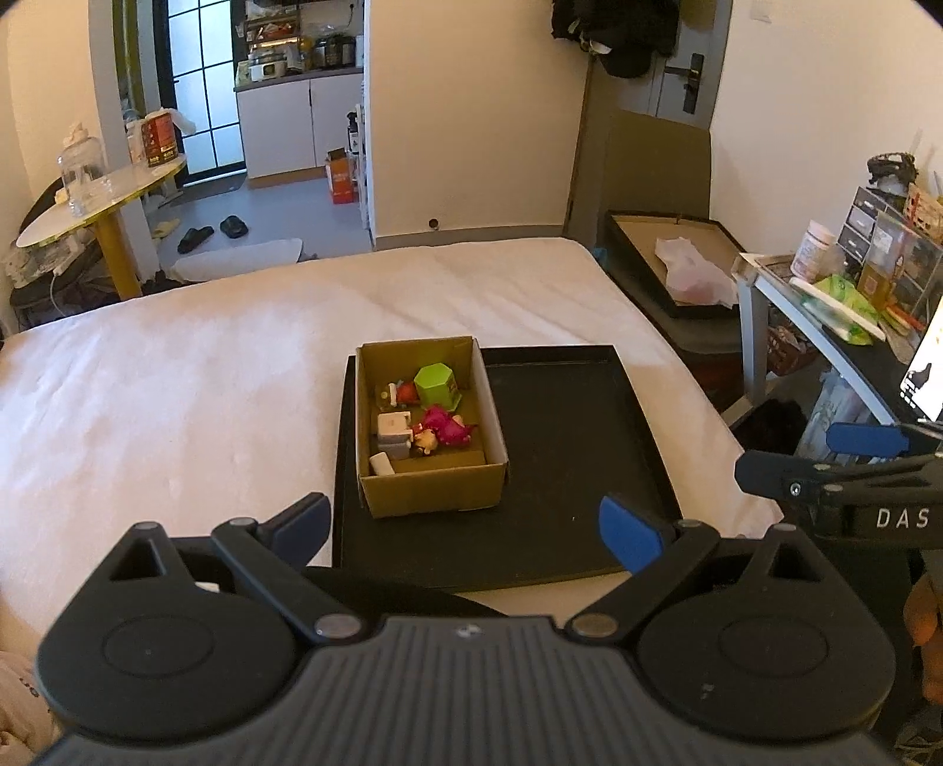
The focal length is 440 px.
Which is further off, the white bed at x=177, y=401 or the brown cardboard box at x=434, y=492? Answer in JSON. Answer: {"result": "white bed"}
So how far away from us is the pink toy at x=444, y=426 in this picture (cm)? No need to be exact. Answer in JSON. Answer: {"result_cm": 55}
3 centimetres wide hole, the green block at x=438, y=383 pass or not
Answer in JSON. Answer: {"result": false}
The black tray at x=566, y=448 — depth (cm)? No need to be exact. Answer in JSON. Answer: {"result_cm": 58}
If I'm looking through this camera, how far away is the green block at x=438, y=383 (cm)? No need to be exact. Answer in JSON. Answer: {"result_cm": 56}
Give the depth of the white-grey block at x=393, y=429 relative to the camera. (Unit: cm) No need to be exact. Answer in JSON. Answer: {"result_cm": 52}
